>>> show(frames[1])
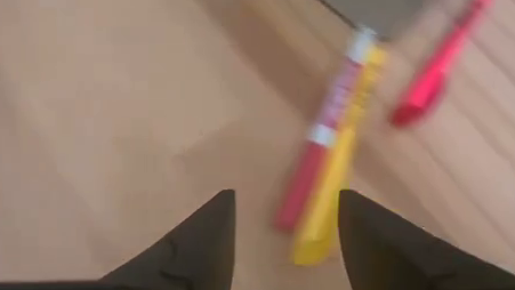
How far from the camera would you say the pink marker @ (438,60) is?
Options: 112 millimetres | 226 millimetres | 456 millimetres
226 millimetres
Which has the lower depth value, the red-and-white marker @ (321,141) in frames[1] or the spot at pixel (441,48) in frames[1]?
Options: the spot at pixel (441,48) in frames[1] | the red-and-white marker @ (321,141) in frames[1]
the red-and-white marker @ (321,141) in frames[1]
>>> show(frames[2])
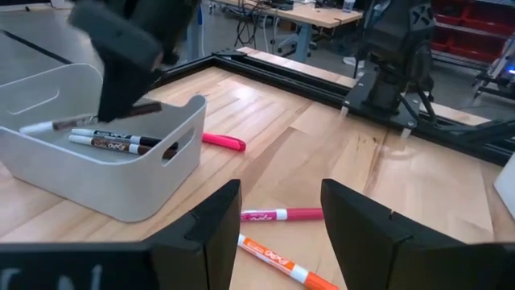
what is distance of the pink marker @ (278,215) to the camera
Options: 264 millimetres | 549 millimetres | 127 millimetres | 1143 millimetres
264 millimetres
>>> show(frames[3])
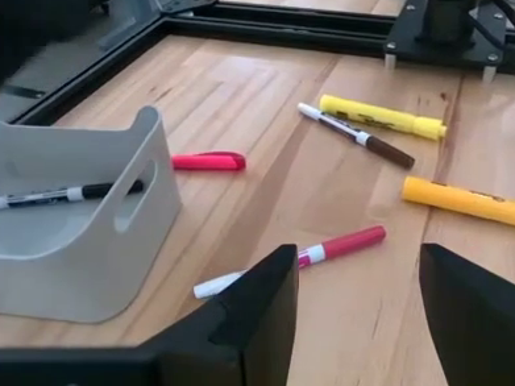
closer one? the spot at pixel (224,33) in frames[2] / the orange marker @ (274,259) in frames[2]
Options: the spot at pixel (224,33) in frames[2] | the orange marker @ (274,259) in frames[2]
the orange marker @ (274,259) in frames[2]
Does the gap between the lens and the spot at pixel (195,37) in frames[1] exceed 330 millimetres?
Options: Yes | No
No
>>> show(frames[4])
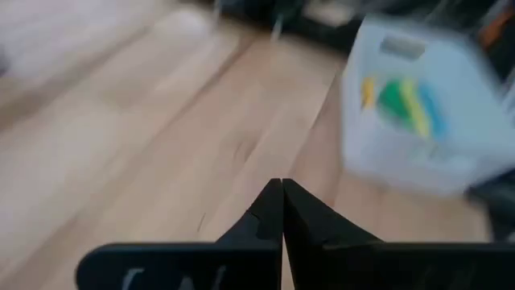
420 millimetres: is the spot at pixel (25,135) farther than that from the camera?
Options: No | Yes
No
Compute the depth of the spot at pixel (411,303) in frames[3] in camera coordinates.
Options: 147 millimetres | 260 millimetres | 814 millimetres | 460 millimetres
260 millimetres
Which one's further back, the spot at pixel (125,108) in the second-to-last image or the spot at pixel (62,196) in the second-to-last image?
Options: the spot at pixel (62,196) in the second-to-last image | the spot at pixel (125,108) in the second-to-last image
the spot at pixel (125,108) in the second-to-last image
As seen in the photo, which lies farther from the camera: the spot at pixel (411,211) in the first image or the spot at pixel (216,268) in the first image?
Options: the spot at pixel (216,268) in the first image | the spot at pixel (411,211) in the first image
the spot at pixel (411,211) in the first image
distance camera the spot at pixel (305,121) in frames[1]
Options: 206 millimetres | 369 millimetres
206 millimetres
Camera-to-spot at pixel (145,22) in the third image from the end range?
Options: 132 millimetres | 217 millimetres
217 millimetres
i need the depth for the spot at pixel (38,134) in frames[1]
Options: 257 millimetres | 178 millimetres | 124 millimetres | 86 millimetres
178 millimetres
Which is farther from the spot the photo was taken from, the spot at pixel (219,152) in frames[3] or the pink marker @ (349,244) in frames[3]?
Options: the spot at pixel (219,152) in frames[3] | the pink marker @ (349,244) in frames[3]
the spot at pixel (219,152) in frames[3]
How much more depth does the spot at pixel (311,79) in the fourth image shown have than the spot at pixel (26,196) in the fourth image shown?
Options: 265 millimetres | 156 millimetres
156 millimetres
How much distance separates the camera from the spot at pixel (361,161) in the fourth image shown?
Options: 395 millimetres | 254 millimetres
254 millimetres
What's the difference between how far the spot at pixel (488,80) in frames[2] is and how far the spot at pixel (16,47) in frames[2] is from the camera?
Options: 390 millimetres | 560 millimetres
560 millimetres
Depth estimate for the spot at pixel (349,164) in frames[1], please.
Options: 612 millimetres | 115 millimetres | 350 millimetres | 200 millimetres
200 millimetres
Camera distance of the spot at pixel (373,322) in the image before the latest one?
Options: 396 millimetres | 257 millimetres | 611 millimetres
257 millimetres
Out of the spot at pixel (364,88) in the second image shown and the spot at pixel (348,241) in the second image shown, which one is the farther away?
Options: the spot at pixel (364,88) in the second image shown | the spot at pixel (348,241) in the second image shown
the spot at pixel (364,88) in the second image shown
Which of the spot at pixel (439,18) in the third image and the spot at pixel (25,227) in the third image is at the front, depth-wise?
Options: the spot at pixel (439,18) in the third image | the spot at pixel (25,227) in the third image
the spot at pixel (25,227) in the third image
